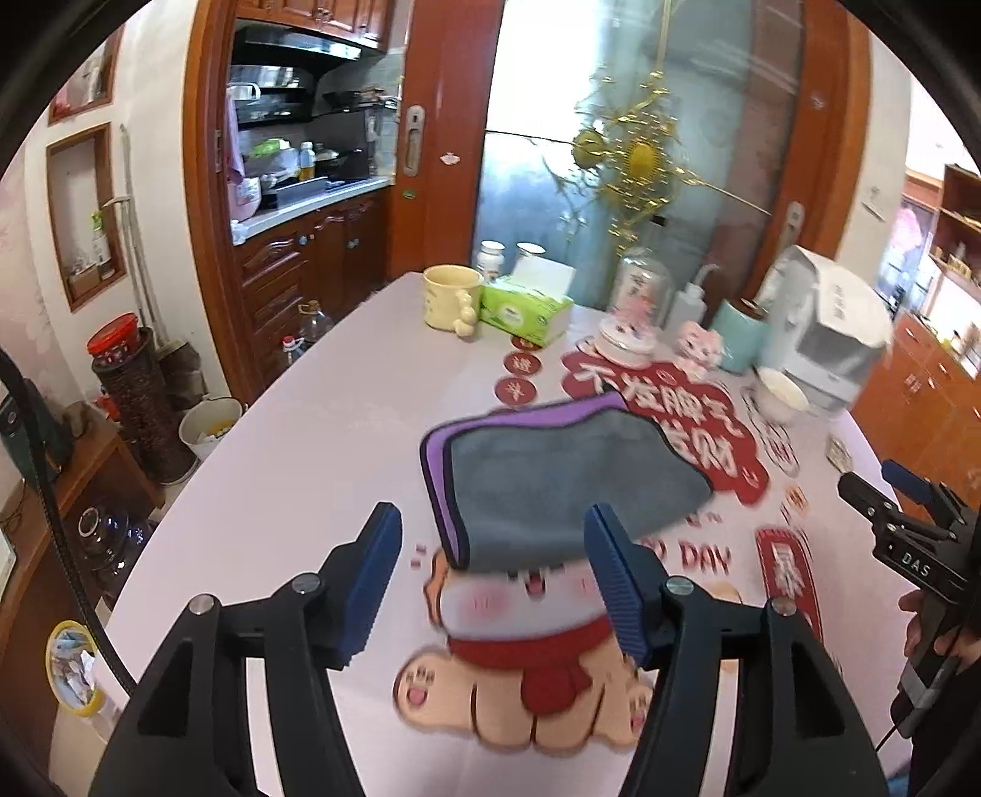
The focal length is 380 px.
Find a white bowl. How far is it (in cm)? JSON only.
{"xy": [782, 400], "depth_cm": 49.3}
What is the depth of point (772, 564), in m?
0.322
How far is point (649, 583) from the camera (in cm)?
7.7
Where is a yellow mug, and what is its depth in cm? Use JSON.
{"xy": [451, 286], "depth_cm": 53.1}
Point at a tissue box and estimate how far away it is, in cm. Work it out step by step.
Pixel: (515, 308)
Opposite edges: (515, 334), (533, 288)
Size in the image = √((533 - 515)² + (334 - 288)²) = 49 px
Real size ≈ 8.1 cm
Distance = focal length × real size / size in the image = 380 × 8.1 / 49 = 62.8 cm
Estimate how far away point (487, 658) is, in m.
0.247
